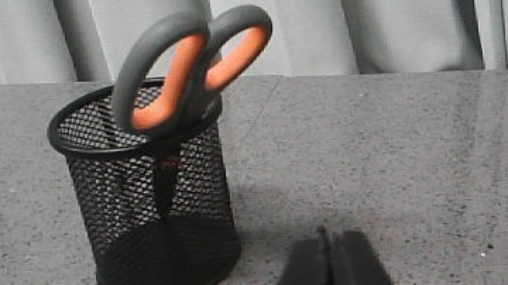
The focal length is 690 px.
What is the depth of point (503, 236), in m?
0.385
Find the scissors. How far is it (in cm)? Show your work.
Pixel: (195, 79)
Endpoints: (126, 131), (230, 10)
Size in pixels = sqrt((230 - 126)^2 + (131 - 10)^2) = 160 px
Actual size ≈ 7.2 cm
Distance from the camera = focal length * actual size / size in pixels = 690 * 7.2 / 160 = 31.1 cm
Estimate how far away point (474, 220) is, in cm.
40.2
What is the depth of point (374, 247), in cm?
38.9
